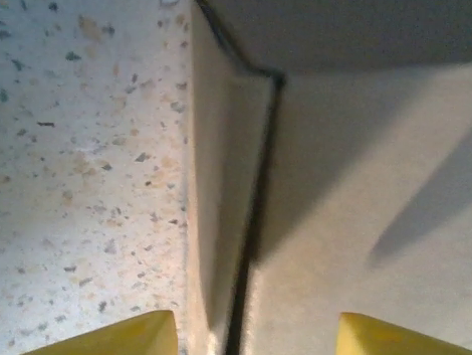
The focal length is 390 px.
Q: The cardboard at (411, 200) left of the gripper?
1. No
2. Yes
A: 1
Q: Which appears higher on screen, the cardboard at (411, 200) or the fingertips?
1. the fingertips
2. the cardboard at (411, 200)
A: 2
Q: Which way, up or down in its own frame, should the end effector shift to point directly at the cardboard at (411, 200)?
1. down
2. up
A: 2
